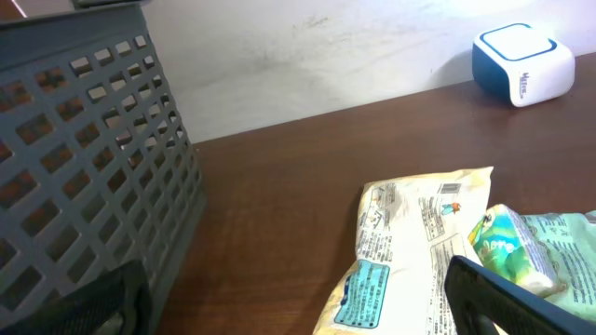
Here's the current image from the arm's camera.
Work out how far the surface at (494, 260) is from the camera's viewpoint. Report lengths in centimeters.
22cm.
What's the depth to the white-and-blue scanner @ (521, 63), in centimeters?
Maybe 42cm.
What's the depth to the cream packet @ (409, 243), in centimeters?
Maybe 26cm.
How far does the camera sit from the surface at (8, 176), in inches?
The camera is 7in from the surface at (8, 176).
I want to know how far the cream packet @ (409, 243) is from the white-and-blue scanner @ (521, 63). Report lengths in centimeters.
It's about 34cm.
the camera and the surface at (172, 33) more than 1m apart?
no
